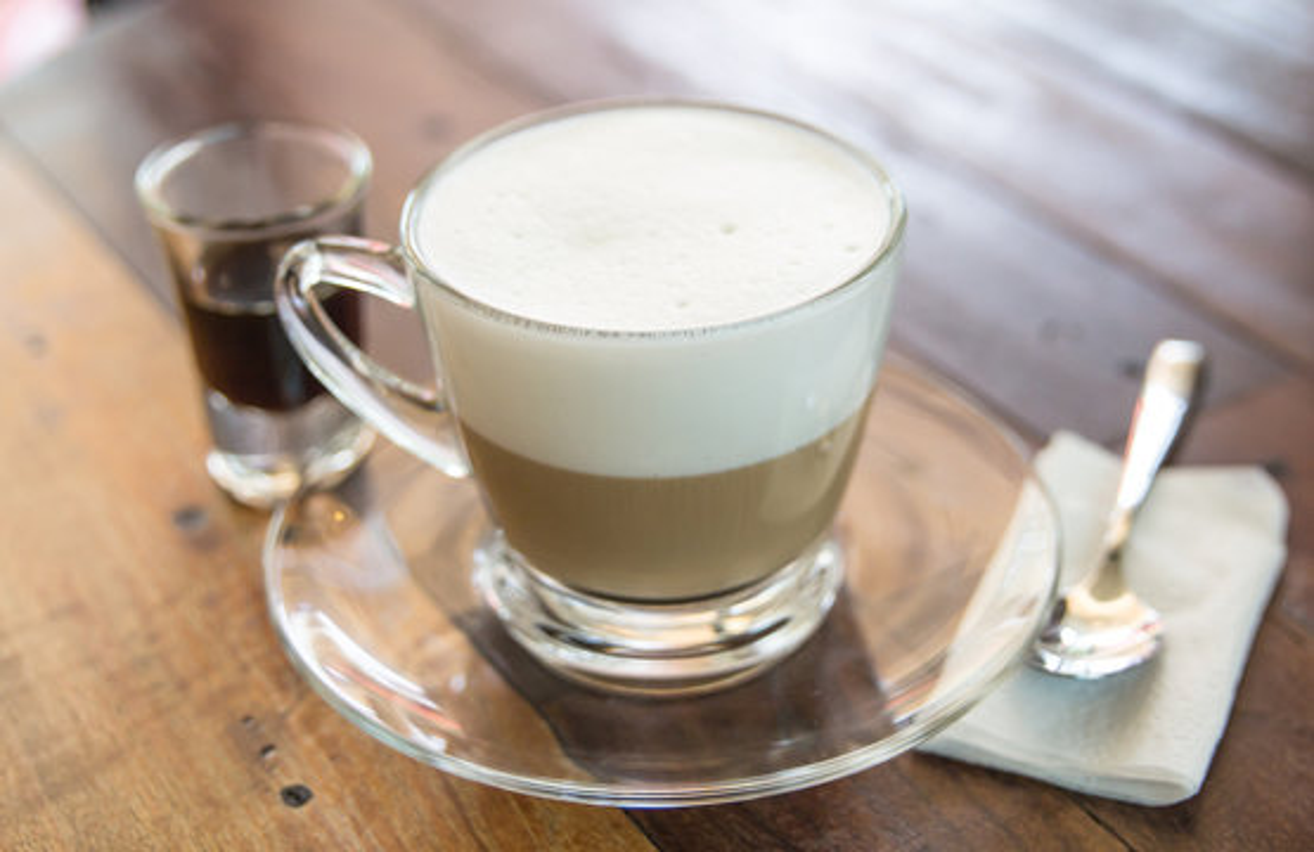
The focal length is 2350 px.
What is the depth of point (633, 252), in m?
0.399
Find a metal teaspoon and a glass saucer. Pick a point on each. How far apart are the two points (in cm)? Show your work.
Metal teaspoon: at (1104, 590), depth ≈ 42.8 cm
Glass saucer: at (720, 746), depth ≈ 39.7 cm
Offset across the image ≈ 7.5 cm
Depth offset = 42.8 − 39.7 = 3.1 cm
Straight-line distance = √(offset across the image² + depth offset²) = √(7.5² + 3.1²) = 8.1 cm
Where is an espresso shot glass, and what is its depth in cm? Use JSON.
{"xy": [235, 297], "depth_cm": 46.2}
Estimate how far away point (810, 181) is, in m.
0.419
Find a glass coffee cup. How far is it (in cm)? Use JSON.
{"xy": [635, 372], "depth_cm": 38.0}
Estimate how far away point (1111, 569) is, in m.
0.433
